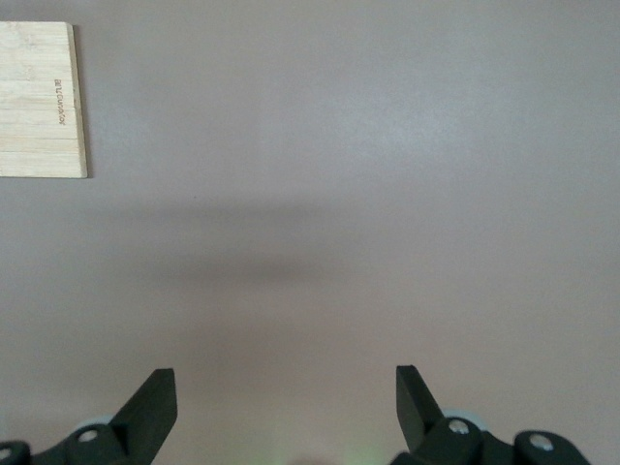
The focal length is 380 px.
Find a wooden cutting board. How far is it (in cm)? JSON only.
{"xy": [42, 135], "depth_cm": 59.6}
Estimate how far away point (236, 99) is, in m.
0.58
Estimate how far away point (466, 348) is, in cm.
64.0
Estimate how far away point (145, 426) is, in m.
0.12
